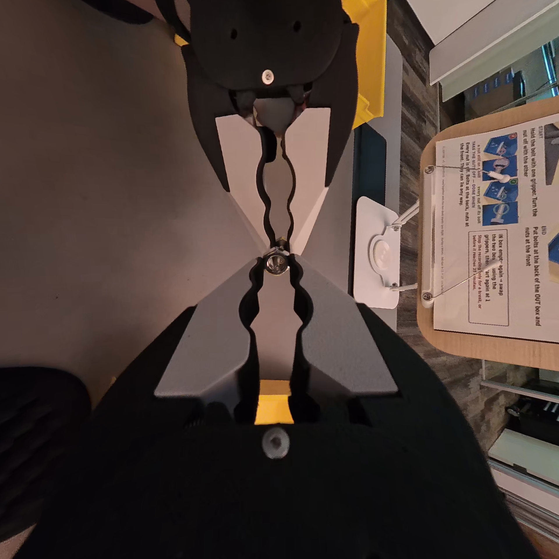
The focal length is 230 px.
How much distance separates the camera from the point at (232, 113) (centimetres)? Just the number. 13.1
How far is the point at (506, 22) from me, looking through this camera (centimetres)? Just the number. 207.7
Depth of the point at (160, 232) from the viewer (centimetres)? Just the number. 26.3
